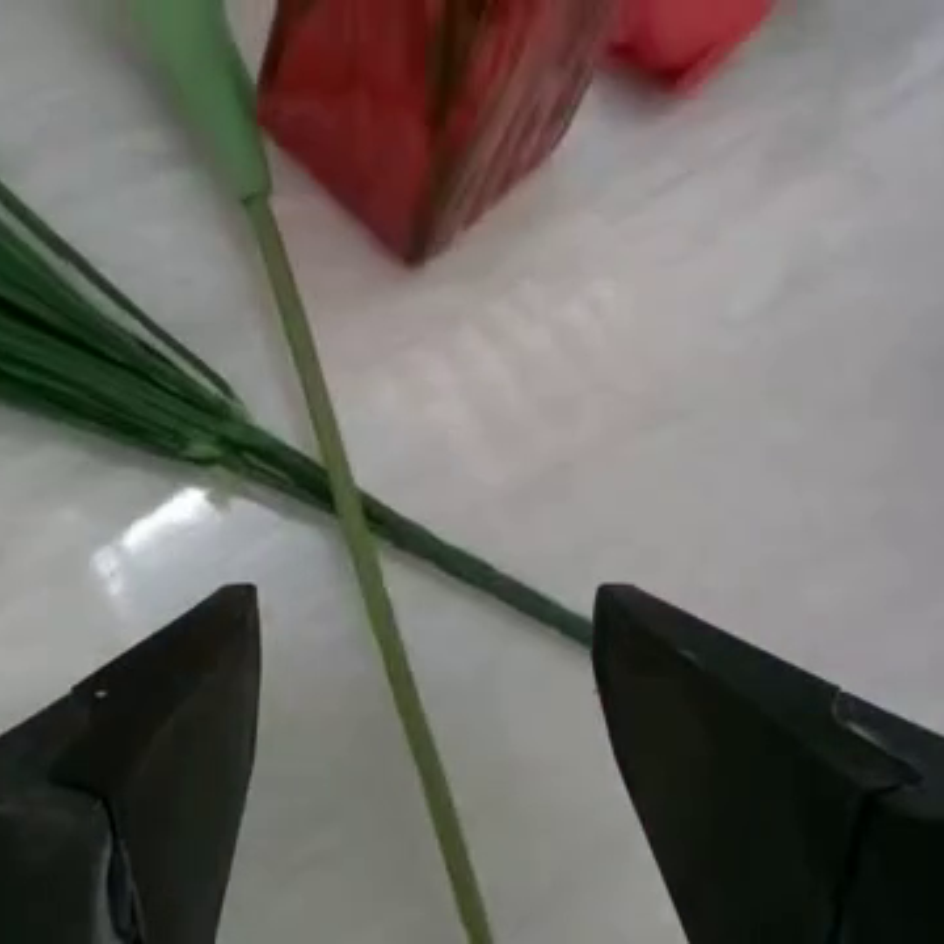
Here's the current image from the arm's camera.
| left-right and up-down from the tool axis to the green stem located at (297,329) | left 2.1 centimeters, up 2.4 centimeters |
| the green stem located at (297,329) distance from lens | 17.9 centimeters |
